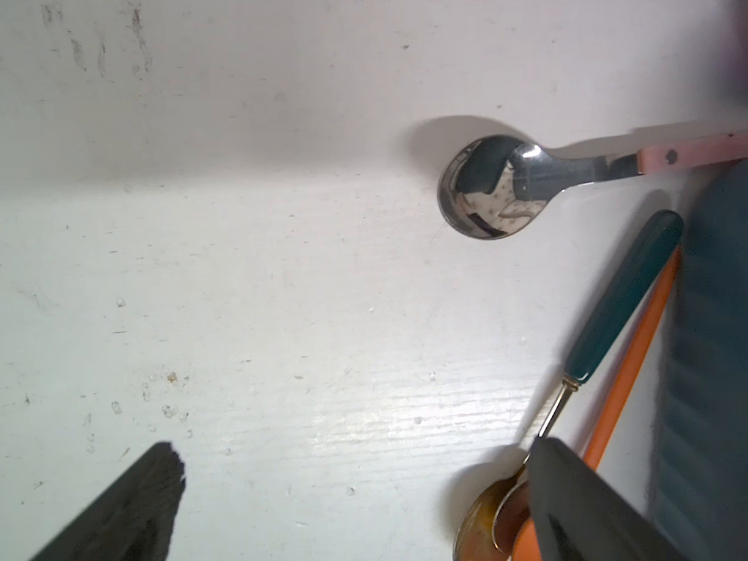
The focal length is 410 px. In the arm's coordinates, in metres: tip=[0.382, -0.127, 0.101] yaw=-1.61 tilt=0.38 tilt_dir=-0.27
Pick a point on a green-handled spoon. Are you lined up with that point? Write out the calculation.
Green-handled spoon: pixel (478, 559)
Where the gripper would land: (343, 325)
Offset right in the picture ≈ 0.064 m
Offset up in the picture ≈ -0.108 m
Picture right, in the arm's axes = (cos(yaw), sin(yaw)) = (cos(-1.61), sin(-1.61)) = (-0.039, -0.999)
Picture up, in the arm's axes = (-sin(yaw), cos(yaw)) = (0.999, -0.039)
Move = offset right × picture right + offset up × picture up = 0.064 × (-0.039, -0.999) + (-0.108) × (0.999, -0.039) = (-0.110, -0.060) m
New position = tip + move = (0.382, -0.127) + (-0.110, -0.060) = (0.272, -0.187) m
Distance to move = √((-0.110)² + (-0.060)²) = 0.125 m
Lined up (within 0.02 m)? 0.125 ≥ 0.02, so no
